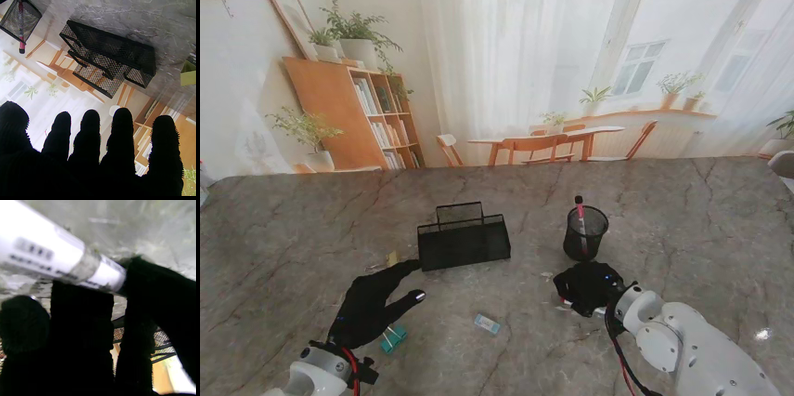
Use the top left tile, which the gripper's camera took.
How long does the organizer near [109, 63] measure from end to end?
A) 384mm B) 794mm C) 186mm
C
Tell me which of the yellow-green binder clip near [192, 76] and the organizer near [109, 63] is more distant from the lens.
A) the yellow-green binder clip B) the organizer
B
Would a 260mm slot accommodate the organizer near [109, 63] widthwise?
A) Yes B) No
A
